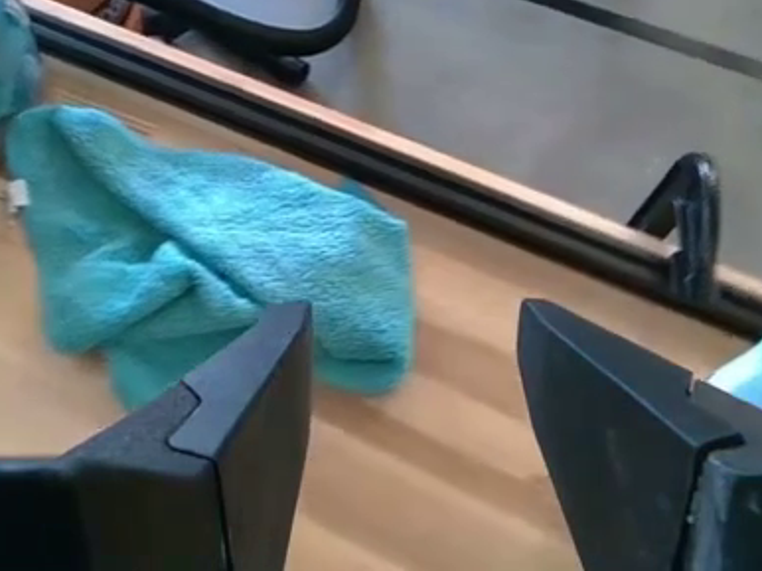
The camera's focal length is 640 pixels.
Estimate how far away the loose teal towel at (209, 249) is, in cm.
36.6
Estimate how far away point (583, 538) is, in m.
0.083
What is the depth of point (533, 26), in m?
1.735
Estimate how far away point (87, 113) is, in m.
0.397
